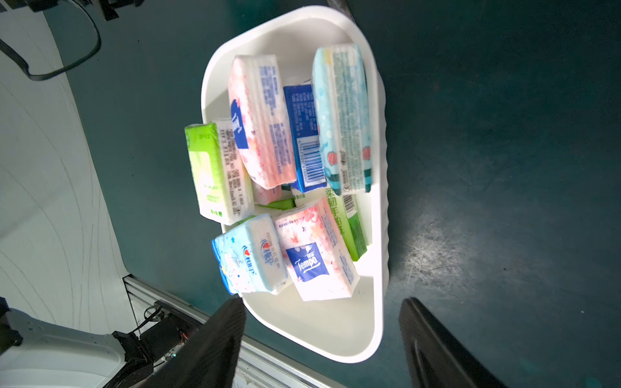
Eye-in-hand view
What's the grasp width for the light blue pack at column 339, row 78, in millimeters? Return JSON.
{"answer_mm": 29}
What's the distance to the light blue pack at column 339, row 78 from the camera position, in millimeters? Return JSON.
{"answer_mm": 116}
